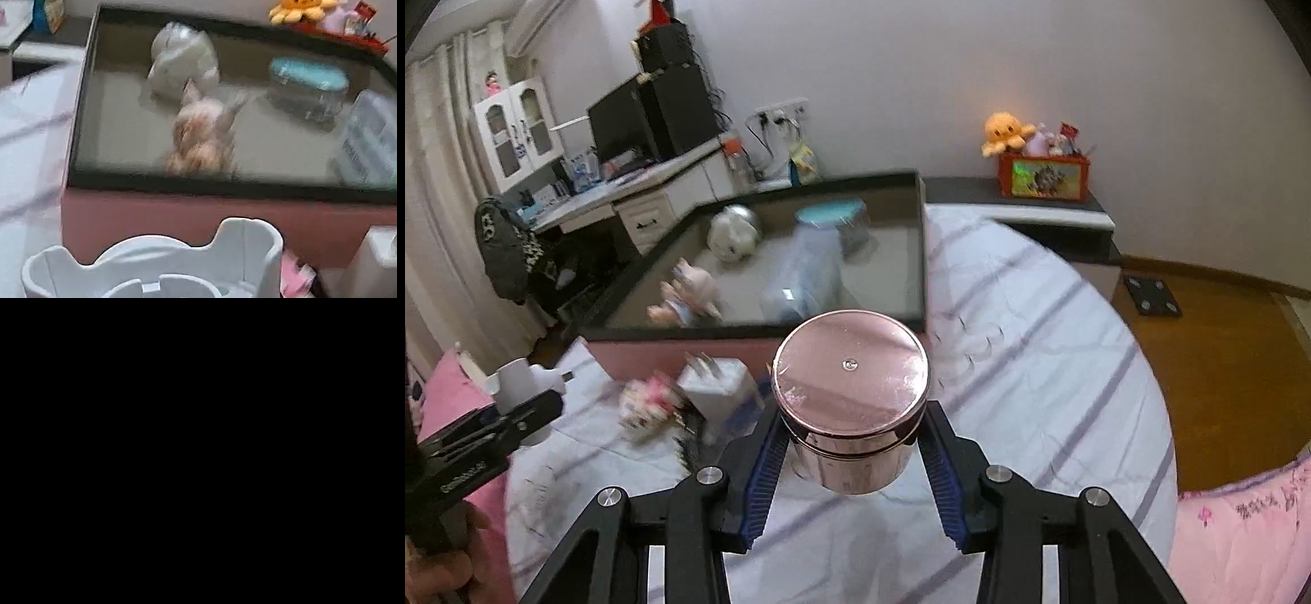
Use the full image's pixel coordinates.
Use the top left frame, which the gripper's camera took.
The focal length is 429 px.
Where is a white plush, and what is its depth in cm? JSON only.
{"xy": [184, 57], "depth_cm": 31.4}
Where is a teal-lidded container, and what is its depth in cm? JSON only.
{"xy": [309, 85], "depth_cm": 33.5}
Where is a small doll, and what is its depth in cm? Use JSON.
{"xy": [205, 134], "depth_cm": 23.3}
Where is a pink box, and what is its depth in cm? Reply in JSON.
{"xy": [170, 217], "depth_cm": 18.9}
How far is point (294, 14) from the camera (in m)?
1.168
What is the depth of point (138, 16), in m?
0.354
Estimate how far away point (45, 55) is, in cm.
109.8
